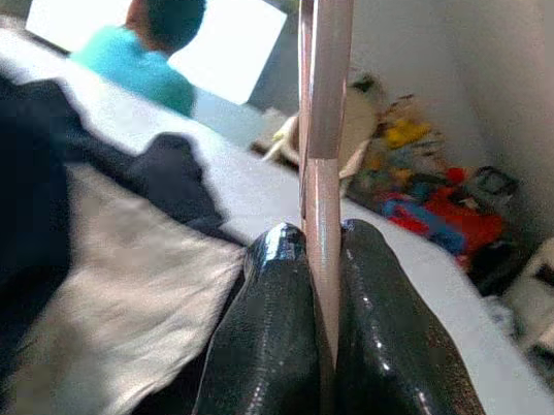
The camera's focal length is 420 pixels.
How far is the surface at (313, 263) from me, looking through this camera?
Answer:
7.8 cm.
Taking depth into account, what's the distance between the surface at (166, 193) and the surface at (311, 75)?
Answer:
24.2 cm.
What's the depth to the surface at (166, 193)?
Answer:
31.2 cm.
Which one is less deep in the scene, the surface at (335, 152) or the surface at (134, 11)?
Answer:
The surface at (335, 152).
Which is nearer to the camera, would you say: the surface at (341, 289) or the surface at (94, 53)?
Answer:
The surface at (341, 289).
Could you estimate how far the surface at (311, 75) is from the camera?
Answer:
8.7 cm.
